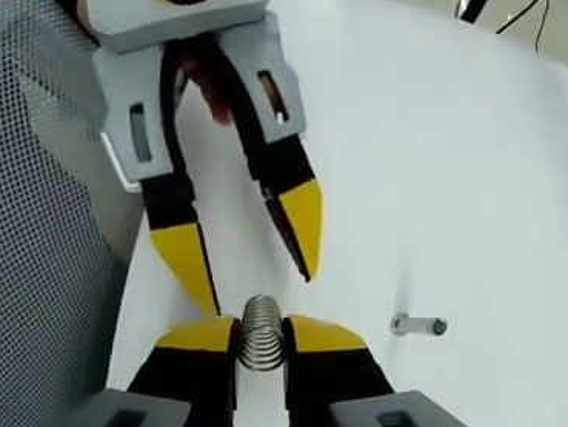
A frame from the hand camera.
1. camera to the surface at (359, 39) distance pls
The depth is 30.8 centimetres.
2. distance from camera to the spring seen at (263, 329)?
Looks like 11.0 centimetres.
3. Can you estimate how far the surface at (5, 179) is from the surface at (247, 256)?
Looks like 17.1 centimetres.
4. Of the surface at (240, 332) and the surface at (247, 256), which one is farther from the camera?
It's the surface at (247, 256).
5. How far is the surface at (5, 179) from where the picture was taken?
13.9 centimetres.
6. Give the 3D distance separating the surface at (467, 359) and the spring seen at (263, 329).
It's about 20.6 centimetres.
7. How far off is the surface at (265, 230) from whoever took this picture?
It's roughly 23.9 centimetres from the lens.
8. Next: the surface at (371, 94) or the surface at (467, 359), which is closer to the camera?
the surface at (467, 359)
